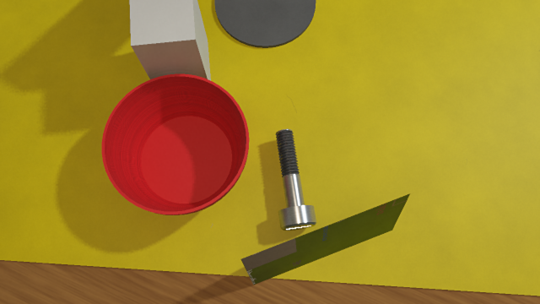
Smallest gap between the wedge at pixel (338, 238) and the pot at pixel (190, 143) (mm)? 49
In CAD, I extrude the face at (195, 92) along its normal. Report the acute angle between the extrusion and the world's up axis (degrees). 75
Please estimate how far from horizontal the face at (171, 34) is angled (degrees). 0
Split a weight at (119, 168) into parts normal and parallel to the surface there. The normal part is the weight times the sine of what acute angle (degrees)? 15
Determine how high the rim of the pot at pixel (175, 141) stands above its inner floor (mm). 51
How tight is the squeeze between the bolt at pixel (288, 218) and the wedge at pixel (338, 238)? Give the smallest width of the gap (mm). 9
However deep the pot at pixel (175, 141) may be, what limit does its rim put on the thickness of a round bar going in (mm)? 112
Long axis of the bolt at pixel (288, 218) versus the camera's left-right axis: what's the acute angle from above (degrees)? 82
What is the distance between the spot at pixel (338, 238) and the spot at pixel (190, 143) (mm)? 158
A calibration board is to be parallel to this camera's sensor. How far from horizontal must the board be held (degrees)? 16
